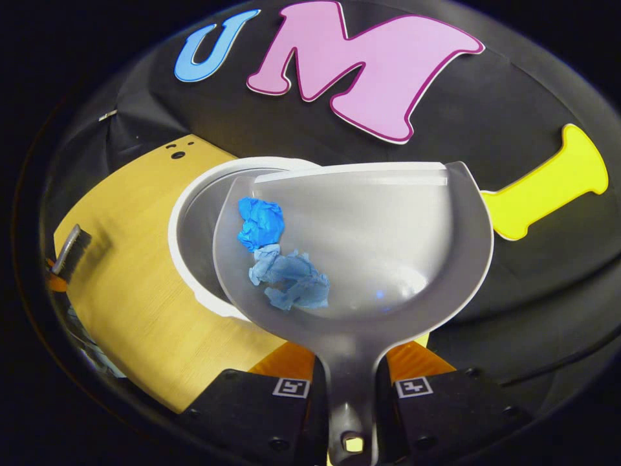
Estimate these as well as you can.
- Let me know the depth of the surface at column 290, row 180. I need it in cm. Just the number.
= 18
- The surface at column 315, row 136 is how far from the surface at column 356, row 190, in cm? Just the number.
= 29
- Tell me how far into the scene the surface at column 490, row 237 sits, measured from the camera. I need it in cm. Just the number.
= 10
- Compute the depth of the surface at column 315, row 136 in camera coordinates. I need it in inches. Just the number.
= 15
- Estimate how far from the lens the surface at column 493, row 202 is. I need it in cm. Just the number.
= 24
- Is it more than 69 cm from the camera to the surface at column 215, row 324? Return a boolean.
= false
